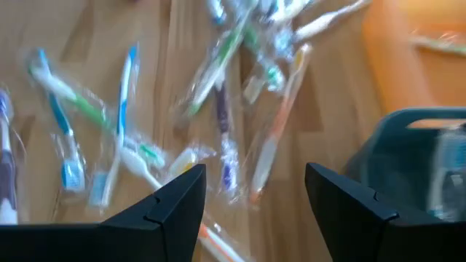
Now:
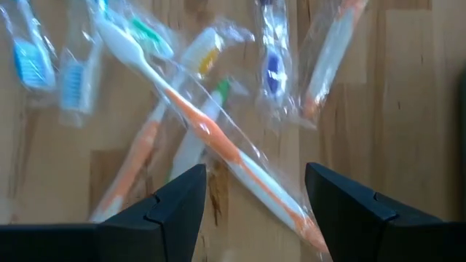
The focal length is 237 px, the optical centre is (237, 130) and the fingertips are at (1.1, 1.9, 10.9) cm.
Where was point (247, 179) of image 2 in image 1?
[212, 248]
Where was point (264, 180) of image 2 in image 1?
[223, 248]
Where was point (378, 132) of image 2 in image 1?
[300, 212]
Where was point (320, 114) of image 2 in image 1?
[260, 200]
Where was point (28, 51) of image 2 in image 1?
[71, 167]
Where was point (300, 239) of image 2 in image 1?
out of view
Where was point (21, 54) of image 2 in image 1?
[67, 169]
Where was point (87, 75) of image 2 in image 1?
[108, 181]
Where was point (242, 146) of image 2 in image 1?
[209, 225]
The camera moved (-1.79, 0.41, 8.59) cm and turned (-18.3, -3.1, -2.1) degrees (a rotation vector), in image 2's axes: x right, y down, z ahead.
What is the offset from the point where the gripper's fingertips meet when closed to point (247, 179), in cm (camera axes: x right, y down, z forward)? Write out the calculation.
In image 1: (212, 248)
Lens distortion: small
Without the rotation = (212, 248) rotated by (18.3, 3.1, 2.1) degrees = (224, 163)
Shift in x = 224 - 247 = -23 px
Pixels from centre = 224 - 237 = -13 px
Depth = (focal length · move right - pixels from centre · move ahead) / shift = (237 · (-1.79) - (-13) · 8.59) / (-23) = (-424.23 - (-111.67)) / (-23) = -312.56 / (-23) = 13.6 cm
Right of the camera = (x - centre x) · depth / focal length = (247 - 237) · 13.6 / 237 = 0.6 cm
Down from the camera = (y - centre y) · depth / focal length = (179 - 130) · 13.6 / 237 = 2.8 cm
From the fingertips = (right, down, depth) - fingertips = (0.6, 2.8, 13.6) - (1.1, 1.9, 10.9) = (-0.5, 0.9, 2.7) cm
Would the fingertips close on that exact spot? no
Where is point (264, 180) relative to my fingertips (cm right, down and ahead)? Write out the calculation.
In image 1: (223, 248)
Lens distortion: small
Without the rotation = (223, 248) rotated by (18.3, 3.1, 2.1) degrees = (234, 164)
Shift in x = 234 - 264 = -30 px
Pixels from centre = 234 - 237 = -3 px
Depth = (focal length · move right - pixels from centre · move ahead) / shift = (237 · (-1.79) - (-3) · 8.59) / (-30) = (-424.23 - (-25.77)) / (-30) = -398.46 / (-30) = 13.3 cm
Right of the camera = (x - centre x) · depth / focal length = (264 - 237) · 13.3 / 237 = 1.5 cm
Down from the camera = (y - centre y) · depth / focal length = (180 - 130) · 13.3 / 237 = 2.8 cm
From the fingertips = (right, down, depth) - fingertips = (1.5, 2.8, 13.3) - (1.1, 1.9, 10.9) = (0.4, 0.9, 2.4) cm
Would the fingertips close on that exact spot? no
